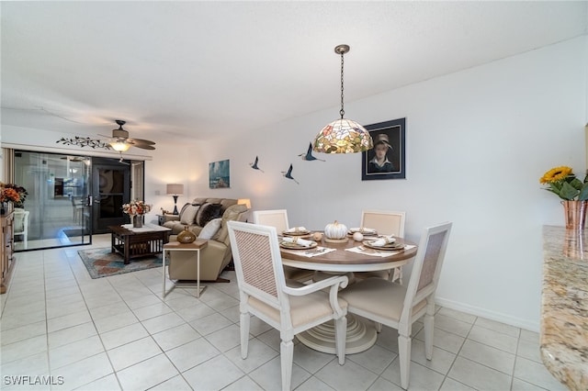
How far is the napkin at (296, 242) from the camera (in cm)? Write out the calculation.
Opposite edges: (282, 239), (312, 243)
Real span: about 22.2 cm
Apparent span = sqrt((312 - 282)^2 + (243 - 239)^2) = 30 px
Focal length: about 260 px
Depth = focal length * real span / apparent span = 260 * 22.2 / 30 = 192.4 cm
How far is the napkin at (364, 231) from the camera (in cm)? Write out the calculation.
Opposite edges: (349, 230), (376, 231)
Real span: about 27.1 cm
Apparent span = sqrt((376 - 349)^2 + (231 - 230)^2) = 27 px
Depth = focal length * real span / apparent span = 260 * 27.1 / 27 = 261.0 cm
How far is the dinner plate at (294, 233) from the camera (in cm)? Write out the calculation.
Opposite edges: (282, 233), (310, 233)
Real span: about 26.0 cm
Apparent span = 310 - 282 = 28 px
Depth = focal length * real span / apparent span = 260 * 26.0 / 28 = 241.4 cm
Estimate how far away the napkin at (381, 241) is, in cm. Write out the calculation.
Opposite edges: (370, 245), (394, 237)
Real span: about 18.8 cm
Apparent span = sqrt((394 - 370)^2 + (245 - 237)^2) = 25 px
Depth = focal length * real span / apparent span = 260 * 18.8 / 25 = 195.5 cm
